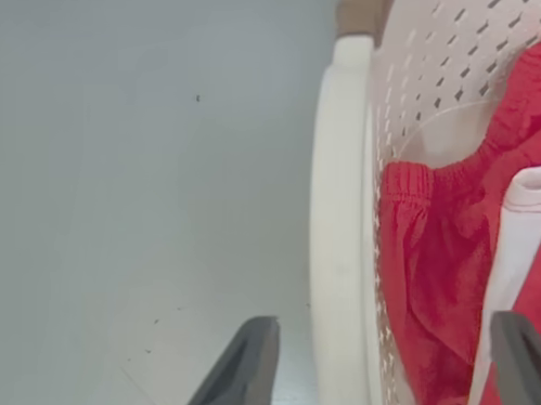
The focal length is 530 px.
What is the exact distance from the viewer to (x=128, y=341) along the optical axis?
21.6 cm

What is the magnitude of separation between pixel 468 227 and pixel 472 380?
6.5 cm

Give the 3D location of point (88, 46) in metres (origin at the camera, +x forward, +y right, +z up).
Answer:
(0.237, -0.069, 0.059)

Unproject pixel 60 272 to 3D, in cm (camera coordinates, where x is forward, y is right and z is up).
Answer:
(22.5, -8.0, -2.8)

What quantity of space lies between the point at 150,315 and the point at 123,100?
85 mm

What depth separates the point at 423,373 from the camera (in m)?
0.210

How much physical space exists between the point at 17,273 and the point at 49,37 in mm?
93

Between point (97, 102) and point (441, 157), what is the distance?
14.4 cm

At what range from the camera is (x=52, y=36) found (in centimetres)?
24.0

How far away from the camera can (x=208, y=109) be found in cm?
22.5

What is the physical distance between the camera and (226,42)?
0.228m

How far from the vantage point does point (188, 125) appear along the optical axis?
22.6cm

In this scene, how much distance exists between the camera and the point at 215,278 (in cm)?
21.5

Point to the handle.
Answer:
(340, 310)

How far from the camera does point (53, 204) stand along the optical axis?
0.229 meters
